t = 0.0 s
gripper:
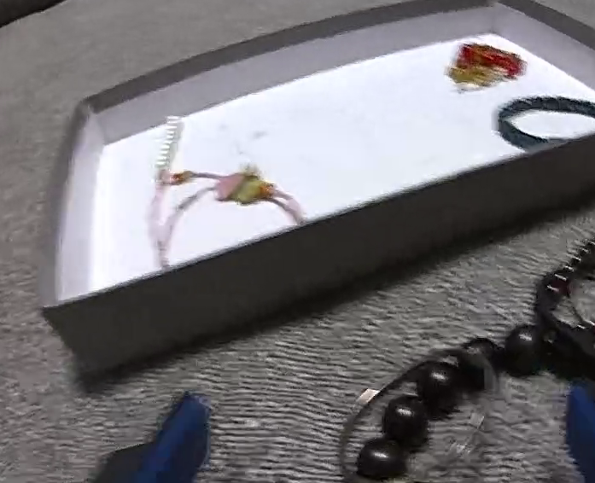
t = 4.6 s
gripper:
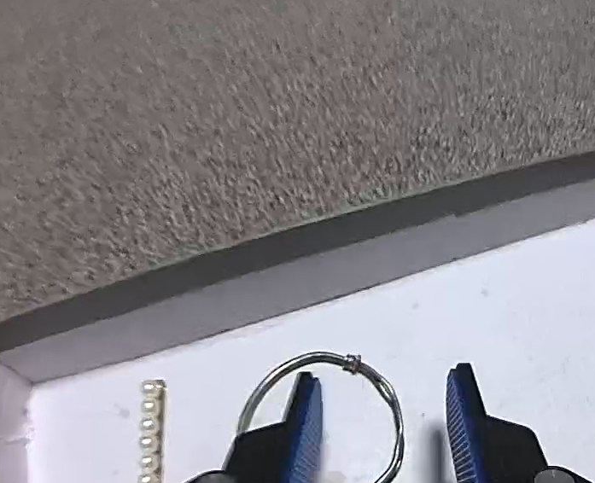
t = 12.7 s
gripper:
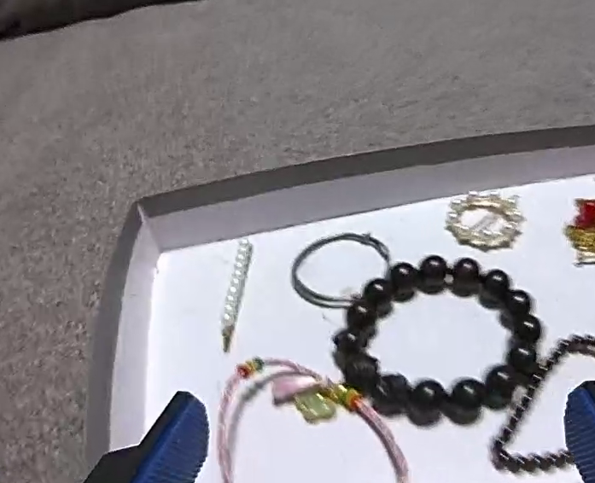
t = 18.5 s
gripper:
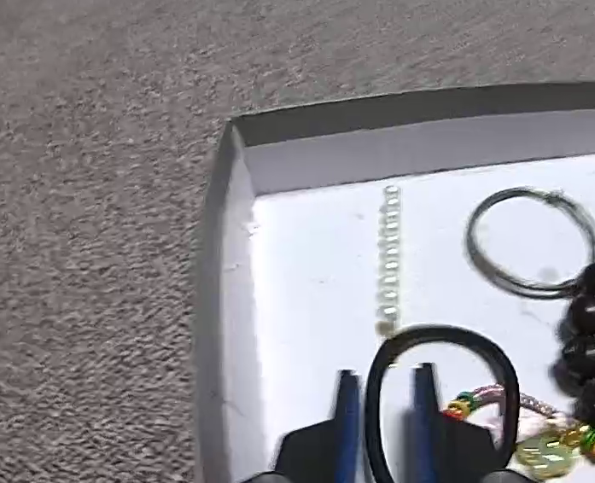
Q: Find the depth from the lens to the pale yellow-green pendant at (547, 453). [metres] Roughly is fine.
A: 0.11 m
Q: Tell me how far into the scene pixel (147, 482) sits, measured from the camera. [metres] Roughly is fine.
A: 0.13 m
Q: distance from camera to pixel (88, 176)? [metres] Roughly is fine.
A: 0.21 m
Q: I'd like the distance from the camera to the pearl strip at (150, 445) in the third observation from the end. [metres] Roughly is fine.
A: 0.14 m
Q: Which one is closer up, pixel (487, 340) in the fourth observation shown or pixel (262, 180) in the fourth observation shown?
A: Pixel (487, 340) in the fourth observation shown
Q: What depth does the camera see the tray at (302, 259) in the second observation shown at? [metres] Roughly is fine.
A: 0.15 m
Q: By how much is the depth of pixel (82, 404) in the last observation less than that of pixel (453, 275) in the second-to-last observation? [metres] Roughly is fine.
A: 0.09 m
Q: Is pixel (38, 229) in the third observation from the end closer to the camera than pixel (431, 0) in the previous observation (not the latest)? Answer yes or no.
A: Yes
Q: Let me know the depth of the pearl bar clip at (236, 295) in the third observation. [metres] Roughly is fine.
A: 0.25 m
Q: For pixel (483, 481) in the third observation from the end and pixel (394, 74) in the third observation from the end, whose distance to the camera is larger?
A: Pixel (394, 74) in the third observation from the end
